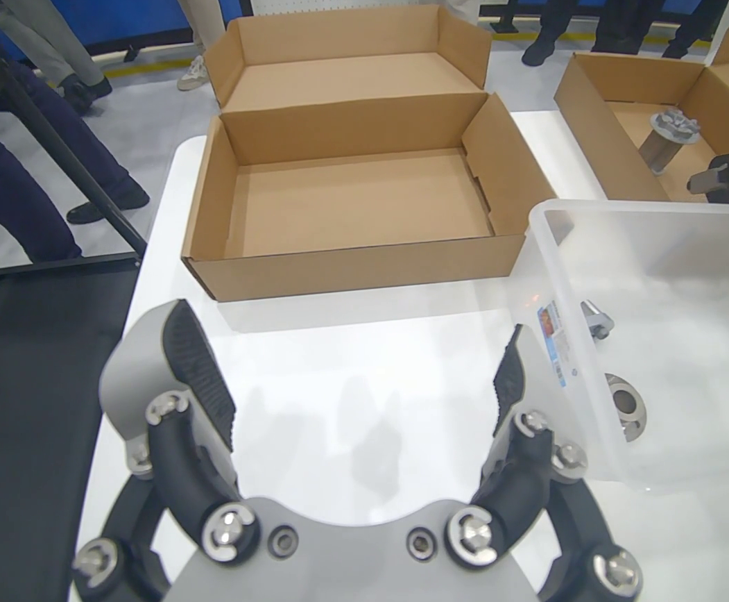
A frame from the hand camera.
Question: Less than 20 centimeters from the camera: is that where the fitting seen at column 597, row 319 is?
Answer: No.

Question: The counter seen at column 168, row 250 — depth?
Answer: 34 centimeters.

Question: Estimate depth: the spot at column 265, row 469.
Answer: 24 centimeters.

